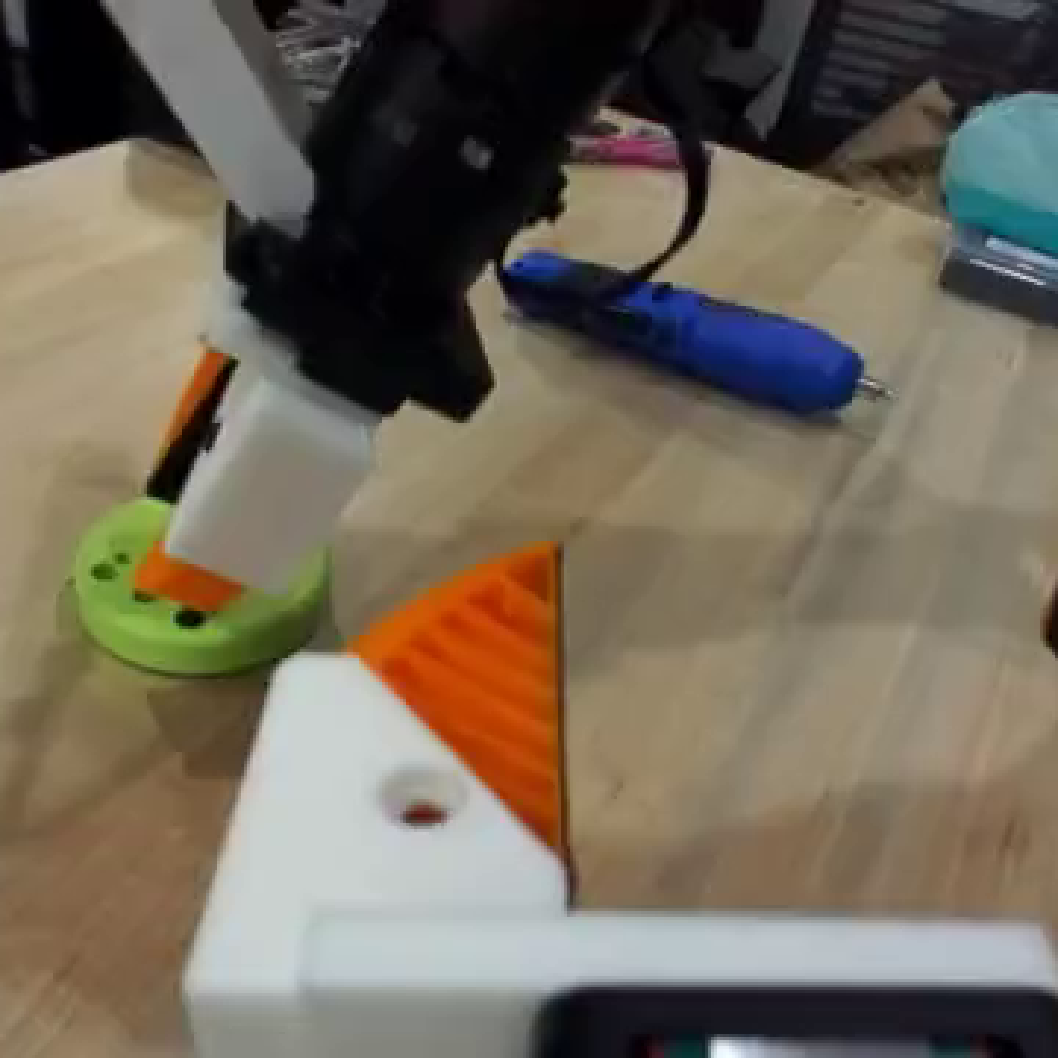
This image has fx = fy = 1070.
The true length of the screwdriver, not its pixel size, is 0.23 m.
The span of the screwdriver from edge to edge is 0.04 m.
